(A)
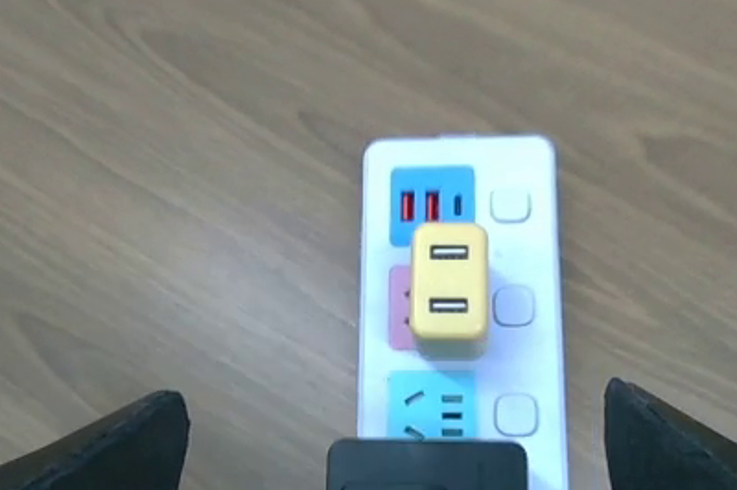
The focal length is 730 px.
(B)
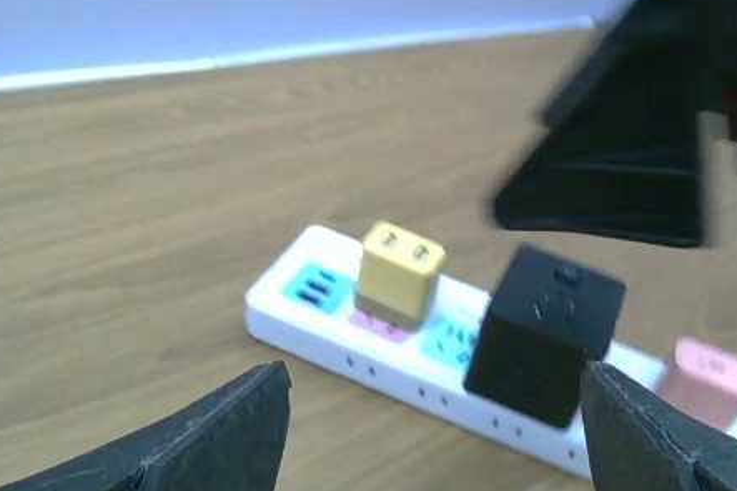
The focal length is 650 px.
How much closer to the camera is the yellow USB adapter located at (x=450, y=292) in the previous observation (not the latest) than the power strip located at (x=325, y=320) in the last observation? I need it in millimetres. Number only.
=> 109
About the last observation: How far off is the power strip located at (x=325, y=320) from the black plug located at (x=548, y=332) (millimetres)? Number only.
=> 124
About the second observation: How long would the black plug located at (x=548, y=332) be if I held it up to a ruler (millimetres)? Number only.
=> 78
